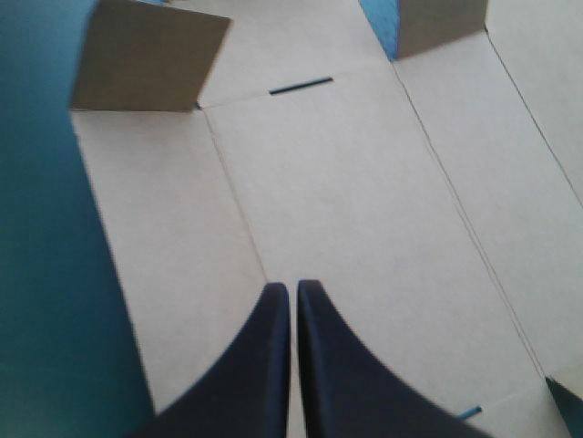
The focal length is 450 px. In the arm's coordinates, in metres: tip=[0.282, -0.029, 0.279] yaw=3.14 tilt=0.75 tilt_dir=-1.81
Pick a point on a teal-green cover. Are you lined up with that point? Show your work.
Teal-green cover: at (74, 382)
Going straight down, the gripper lands at: (229, 349)
Offset right in the picture ~ -0.099 m
Offset up in the picture ~ -0.018 m
Picture right, in the arm's axes = (cos(yaw), sin(yaw)) = (cos(3.14), sin(3.14)) = (-1.000, 0.002)
Picture up, in the arm's axes = (-sin(yaw), cos(yaw)) = (-0.002, -1.000)
Move = offset right * picture right + offset up * picture up = -0.099 * (-1.000, 0.002) + (-0.018) * (-0.002, -1.000) = (0.099, 0.018) m
Target = tip + move = (0.282, -0.029) + (0.099, 0.018) = (0.381, -0.011) m
Length of the move = sqrt(0.099**2 + 0.018**2) = 0.101 m
Lined up (within 0.02 m)? 0.101 >= 0.02, so no
